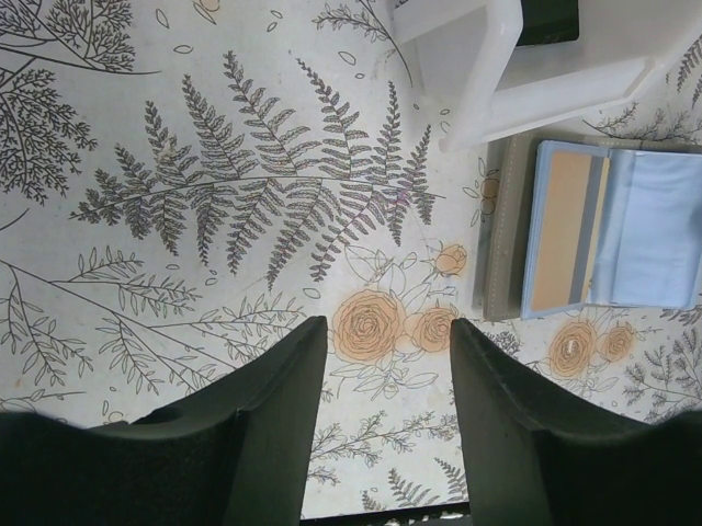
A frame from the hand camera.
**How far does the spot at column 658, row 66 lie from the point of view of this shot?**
8.2in.

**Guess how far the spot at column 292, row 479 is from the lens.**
3.9in.

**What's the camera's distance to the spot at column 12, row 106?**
7.1in.

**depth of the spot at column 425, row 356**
10.2in.

